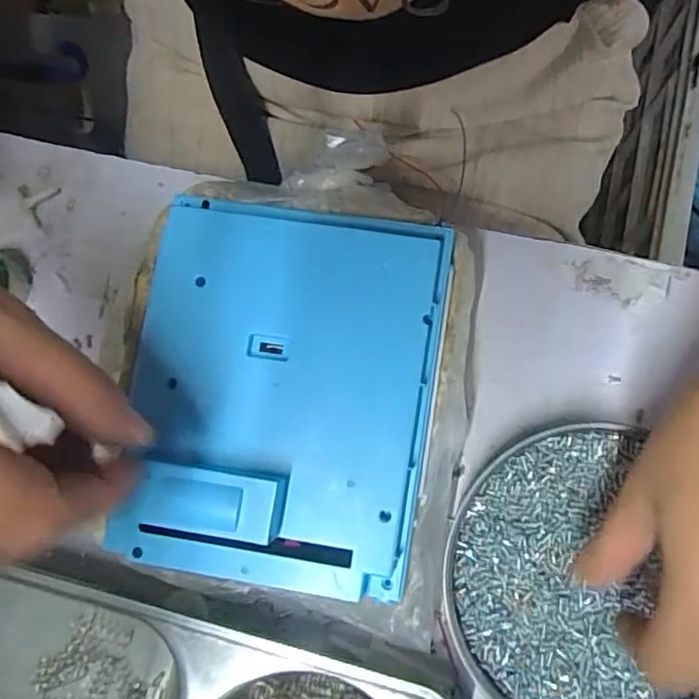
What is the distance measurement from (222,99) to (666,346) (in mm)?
294

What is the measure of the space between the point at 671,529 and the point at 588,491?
9.3cm

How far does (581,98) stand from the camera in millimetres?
375

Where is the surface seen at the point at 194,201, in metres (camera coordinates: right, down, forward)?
(-0.070, -0.069, 0.281)

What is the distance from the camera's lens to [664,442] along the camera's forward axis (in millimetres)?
196

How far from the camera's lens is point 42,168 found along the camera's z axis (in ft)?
1.13

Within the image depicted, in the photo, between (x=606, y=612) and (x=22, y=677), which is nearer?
(x=606, y=612)

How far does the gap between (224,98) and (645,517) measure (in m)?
0.33

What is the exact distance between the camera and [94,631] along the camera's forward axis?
0.30 metres

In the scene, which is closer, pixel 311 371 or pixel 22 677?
pixel 311 371

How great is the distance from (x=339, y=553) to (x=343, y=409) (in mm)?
57

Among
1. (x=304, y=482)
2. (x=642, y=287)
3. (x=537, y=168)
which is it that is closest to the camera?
(x=304, y=482)

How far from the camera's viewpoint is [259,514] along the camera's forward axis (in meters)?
0.23

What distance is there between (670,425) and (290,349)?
0.15 metres

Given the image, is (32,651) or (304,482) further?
(32,651)

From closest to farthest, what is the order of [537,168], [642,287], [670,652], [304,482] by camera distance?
1. [670,652]
2. [304,482]
3. [642,287]
4. [537,168]

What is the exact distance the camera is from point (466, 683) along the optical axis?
28.0cm

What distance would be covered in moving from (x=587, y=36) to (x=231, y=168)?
24.0cm

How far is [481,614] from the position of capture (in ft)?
0.90

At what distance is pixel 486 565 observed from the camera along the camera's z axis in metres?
0.28

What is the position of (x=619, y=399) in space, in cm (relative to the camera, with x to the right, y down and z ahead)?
(13.6, 2.5, 29.0)

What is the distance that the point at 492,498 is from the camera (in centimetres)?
28.2

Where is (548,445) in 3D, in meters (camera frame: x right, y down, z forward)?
(0.096, 0.046, 0.281)
